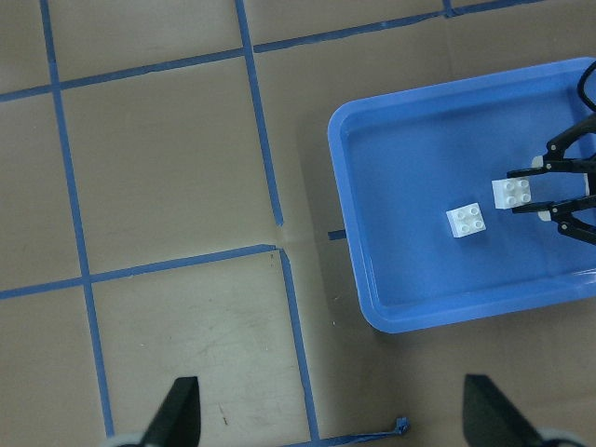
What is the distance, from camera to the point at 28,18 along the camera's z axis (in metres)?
0.532

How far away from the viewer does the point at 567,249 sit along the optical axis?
0.506 metres

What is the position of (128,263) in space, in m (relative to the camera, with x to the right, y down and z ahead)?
(-0.206, 0.045, 0.520)

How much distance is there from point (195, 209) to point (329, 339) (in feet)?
0.733

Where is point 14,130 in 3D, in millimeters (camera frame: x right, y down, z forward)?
(-351, -116, 528)

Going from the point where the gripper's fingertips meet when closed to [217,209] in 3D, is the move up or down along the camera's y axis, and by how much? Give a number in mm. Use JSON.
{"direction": "up", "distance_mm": 77}

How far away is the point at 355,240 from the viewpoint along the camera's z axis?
1.581 ft

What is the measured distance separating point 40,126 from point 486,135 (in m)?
0.539

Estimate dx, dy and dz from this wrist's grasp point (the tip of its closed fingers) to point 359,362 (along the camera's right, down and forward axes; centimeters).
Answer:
(5.8, 10.5, 35.0)

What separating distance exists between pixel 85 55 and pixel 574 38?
0.591 m

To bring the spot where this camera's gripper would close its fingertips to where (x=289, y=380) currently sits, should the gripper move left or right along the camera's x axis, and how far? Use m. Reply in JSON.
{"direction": "left", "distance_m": 0.026}

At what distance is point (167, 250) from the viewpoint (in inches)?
20.45

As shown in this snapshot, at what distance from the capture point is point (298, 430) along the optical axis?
0.509m

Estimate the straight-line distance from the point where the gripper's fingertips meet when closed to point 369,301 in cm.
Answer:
32.8

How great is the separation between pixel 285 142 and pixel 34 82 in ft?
1.043

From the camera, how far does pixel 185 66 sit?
52.5 cm

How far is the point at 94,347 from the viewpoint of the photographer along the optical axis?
51.8cm

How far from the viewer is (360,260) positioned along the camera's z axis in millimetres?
481

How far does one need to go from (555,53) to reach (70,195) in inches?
23.92

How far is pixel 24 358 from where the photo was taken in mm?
519

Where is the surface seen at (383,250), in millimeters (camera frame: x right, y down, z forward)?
(98, 29, 512)

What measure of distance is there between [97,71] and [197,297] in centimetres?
30.3
